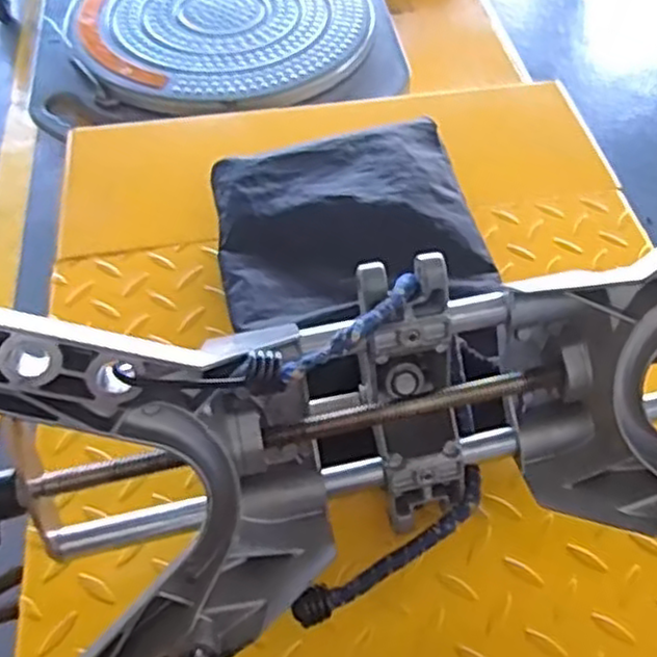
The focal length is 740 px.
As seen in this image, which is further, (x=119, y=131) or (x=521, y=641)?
(x=119, y=131)

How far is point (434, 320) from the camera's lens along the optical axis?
0.412 meters

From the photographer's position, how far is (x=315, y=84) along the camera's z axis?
79.0cm

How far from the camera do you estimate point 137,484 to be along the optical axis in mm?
502

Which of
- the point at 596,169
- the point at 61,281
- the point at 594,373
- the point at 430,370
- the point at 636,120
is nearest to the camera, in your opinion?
the point at 594,373

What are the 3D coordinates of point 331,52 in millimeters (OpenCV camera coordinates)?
(4, -304, 811)

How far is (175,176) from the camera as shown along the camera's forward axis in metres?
0.676

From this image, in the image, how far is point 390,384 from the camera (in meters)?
0.458

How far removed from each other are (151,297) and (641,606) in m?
0.413

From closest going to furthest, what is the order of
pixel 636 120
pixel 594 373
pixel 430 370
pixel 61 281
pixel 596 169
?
pixel 594 373, pixel 430 370, pixel 61 281, pixel 596 169, pixel 636 120

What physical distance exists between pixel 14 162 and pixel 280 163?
2.207m

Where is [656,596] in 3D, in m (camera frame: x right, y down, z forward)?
(0.200, 0.163, 0.442)

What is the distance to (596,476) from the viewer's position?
0.439 m

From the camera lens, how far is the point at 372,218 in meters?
0.585

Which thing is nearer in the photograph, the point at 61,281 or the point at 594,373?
the point at 594,373

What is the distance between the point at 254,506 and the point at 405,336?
131mm

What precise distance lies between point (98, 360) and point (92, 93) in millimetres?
556

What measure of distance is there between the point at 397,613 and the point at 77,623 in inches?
7.32

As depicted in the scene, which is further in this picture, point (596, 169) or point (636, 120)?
point (636, 120)

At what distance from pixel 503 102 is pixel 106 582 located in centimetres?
56.7

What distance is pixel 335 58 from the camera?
80.6cm

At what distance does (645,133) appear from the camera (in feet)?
8.181

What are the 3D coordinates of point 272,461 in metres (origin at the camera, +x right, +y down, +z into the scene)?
(-0.032, 0.078, 0.449)
